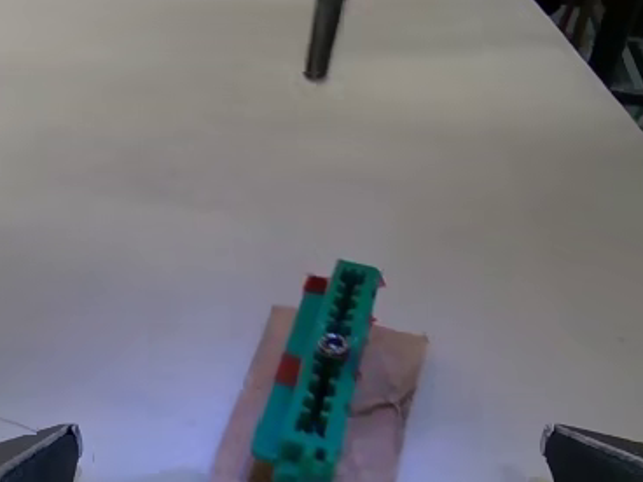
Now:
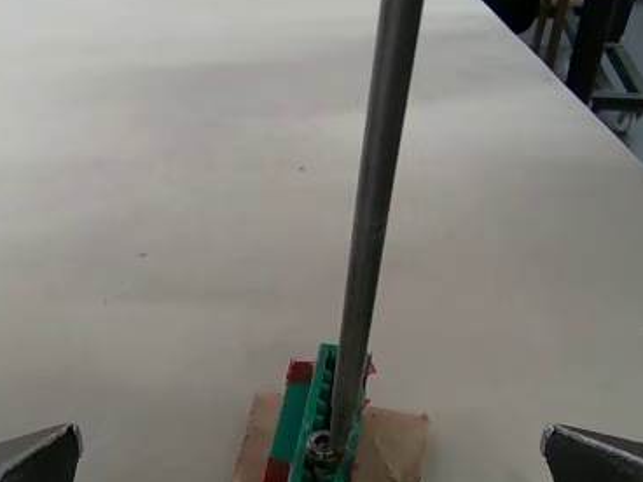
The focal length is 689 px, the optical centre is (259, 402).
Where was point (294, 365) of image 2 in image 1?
[310, 279]
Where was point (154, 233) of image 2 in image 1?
[182, 159]
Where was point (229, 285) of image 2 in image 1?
[252, 211]
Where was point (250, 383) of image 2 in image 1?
[267, 296]
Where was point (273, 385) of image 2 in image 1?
[288, 300]
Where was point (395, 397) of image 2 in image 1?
[400, 317]
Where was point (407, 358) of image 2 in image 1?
[413, 287]
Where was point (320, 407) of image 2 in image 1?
[333, 311]
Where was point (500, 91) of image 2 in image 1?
[520, 59]
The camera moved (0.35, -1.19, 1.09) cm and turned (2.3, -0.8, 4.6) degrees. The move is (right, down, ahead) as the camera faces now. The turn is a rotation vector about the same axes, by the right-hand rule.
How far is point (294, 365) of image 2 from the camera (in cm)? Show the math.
In image 1: (310, 279)
Lens distortion: small
With the camera's turn undone = (310, 279) rotated by (-2.3, 0.8, -4.6) degrees = (310, 303)
Parallax in y = 303 - 365 = -62 px
Pixels from centre = 303 - 402 = -99 px
Depth = (focal length * move down - pixels from centre * move ahead) / parallax = (689 * (-1.19) - (-99) * 1.09) / (-62) = (-819.91 - (-107.91)) / (-62) = -712 / (-62) = 11.5 cm
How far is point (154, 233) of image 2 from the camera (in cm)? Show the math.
In image 1: (182, 159)
Lens distortion: small
With the camera's turn undone = (182, 159) rotated by (-2.3, 0.8, -4.6) degrees = (175, 196)
Parallax in y = 196 - 233 = -37 px
Pixels from centre = 196 - 402 = -206 px
Depth = (focal length * move down - pixels from centre * move ahead) / parallax = (689 * (-1.19) - (-206) * 1.09) / (-37) = (-819.91 - (-224.54)) / (-37) = -595.37 / (-37) = 16.1 cm
